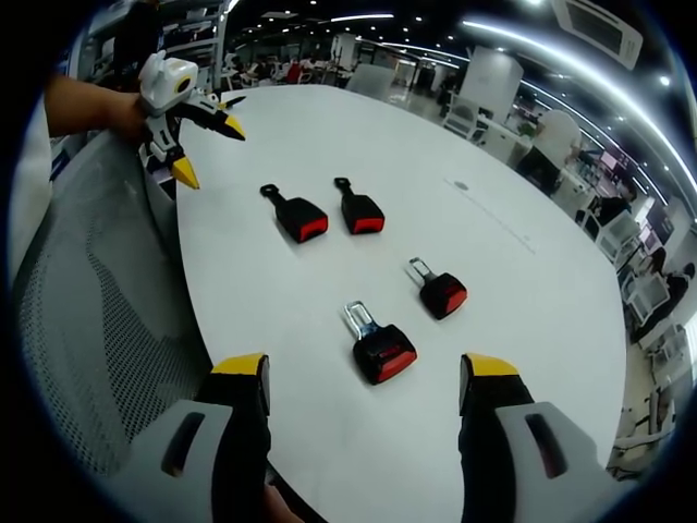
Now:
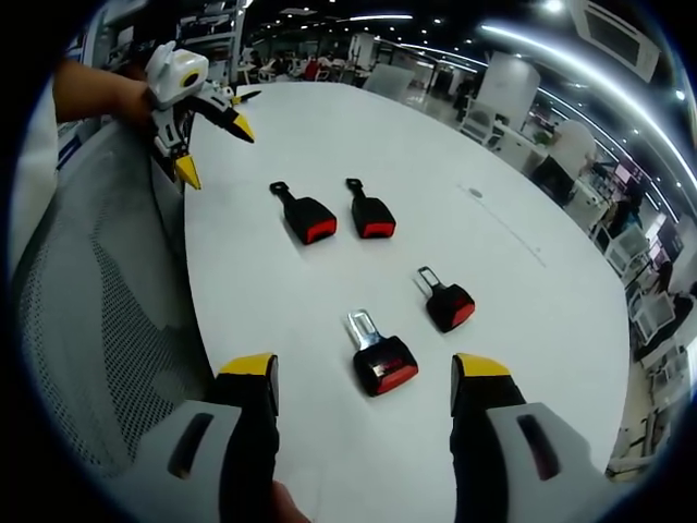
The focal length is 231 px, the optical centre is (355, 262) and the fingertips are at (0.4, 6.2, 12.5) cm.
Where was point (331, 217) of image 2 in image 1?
[322, 215]
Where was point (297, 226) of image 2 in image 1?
[290, 225]
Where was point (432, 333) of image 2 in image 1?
[427, 321]
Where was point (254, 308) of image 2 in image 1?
[251, 306]
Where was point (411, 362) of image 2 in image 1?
[409, 348]
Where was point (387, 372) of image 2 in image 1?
[387, 359]
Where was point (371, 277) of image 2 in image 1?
[364, 270]
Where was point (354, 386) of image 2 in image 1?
[355, 375]
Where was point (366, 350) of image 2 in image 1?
[364, 339]
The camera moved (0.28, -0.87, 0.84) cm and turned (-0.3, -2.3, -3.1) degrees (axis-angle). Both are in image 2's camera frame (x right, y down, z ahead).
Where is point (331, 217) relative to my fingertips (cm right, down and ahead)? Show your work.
Same point in image 1: (322, 215)
Lens distortion: small
With the camera's turn undone = (322, 215) rotated by (0.3, 2.3, 3.1) degrees = (334, 213)
Parallax in y = 213 - 217 = -4 px, too small to triangulate
Estimated depth: about 30.5 cm
Right of the camera = (x - centre x) * depth / focal length = (331 - 355) * 30.5 / 231 = -3.2 cm
Down from the camera = (y - centre y) * depth / focal length = (217 - 262) * 30.5 / 231 = -5.9 cm
From the fingertips = (right, down, depth) - fingertips = (-3.2, -5.9, 30.5) - (0.4, 6.2, 12.5) = (-3.6, -12.1, 18.0) cm
Is that point where the fingertips would close? no
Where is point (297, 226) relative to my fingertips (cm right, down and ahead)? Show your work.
Same point in image 1: (290, 225)
Lens distortion: small
With the camera's turn undone = (290, 225) rotated by (0.3, 2.3, 3.1) degrees = (302, 221)
Parallax in x = 302 - 297 = 5 px, too small to triangulate
Estimated depth: about 29.8 cm
Right of the camera: about -7.7 cm
Down from the camera: about -4.8 cm
From the fingertips = (right, down, depth) - fingertips = (-7.7, -4.8, 29.8) - (0.4, 6.2, 12.5) = (-8.1, -11.0, 17.3) cm
Is that point where the fingertips would close? no
